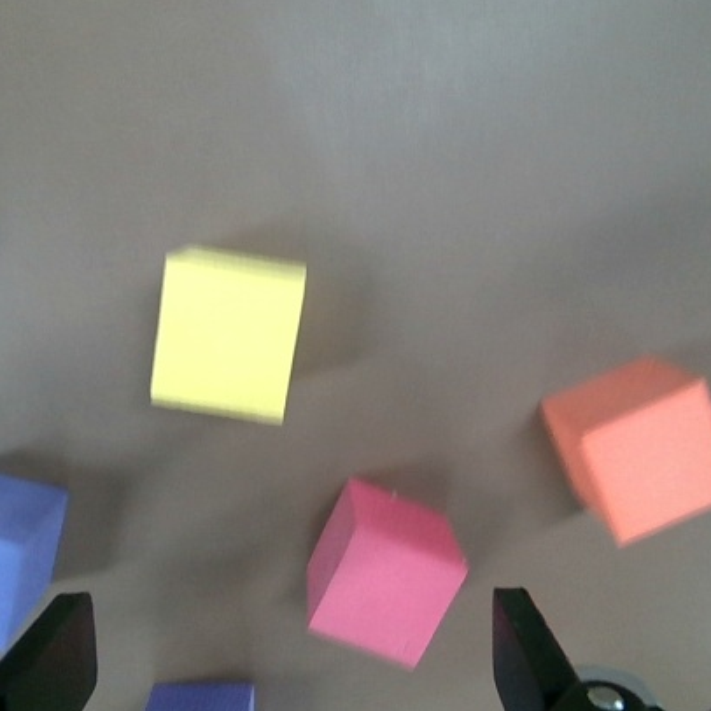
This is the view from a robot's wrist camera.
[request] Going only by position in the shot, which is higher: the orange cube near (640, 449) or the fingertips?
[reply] The orange cube near (640, 449).
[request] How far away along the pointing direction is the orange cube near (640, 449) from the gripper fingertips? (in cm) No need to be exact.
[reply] 15 cm.
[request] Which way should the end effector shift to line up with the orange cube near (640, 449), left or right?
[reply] Right.
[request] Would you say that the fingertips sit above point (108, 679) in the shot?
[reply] Yes.
